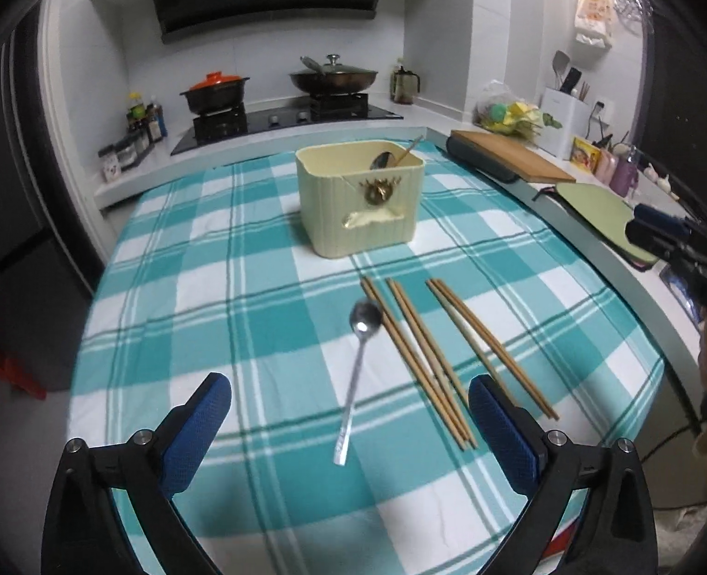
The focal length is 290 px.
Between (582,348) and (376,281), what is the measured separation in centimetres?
30.3

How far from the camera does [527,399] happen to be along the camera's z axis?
0.246 metres

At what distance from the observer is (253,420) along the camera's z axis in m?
0.234

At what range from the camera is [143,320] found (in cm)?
30.9

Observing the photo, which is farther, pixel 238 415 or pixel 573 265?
pixel 573 265

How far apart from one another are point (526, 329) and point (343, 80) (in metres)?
0.894

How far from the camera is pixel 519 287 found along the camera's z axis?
364mm

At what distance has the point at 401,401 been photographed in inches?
9.96

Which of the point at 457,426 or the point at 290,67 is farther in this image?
the point at 290,67

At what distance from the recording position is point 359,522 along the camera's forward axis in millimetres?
172

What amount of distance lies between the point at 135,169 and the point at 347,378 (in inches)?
33.93

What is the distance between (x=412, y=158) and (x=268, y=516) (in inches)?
17.97

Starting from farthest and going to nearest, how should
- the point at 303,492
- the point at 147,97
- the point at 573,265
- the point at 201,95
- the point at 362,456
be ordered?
the point at 147,97 → the point at 201,95 → the point at 573,265 → the point at 362,456 → the point at 303,492

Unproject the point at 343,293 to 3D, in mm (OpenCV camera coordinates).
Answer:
(-12, 7, 352)

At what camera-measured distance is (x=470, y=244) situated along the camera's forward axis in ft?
1.419

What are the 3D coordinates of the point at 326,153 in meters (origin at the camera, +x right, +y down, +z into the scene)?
(-0.040, -0.208, 0.408)

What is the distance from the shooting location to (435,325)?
0.319 m

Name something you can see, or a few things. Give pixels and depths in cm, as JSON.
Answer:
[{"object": "cream bin", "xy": [360, 201], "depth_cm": 34.8}, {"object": "bench", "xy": [166, 266], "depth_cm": 38.5}, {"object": "steel spoon", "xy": [357, 373], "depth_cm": 27.5}]
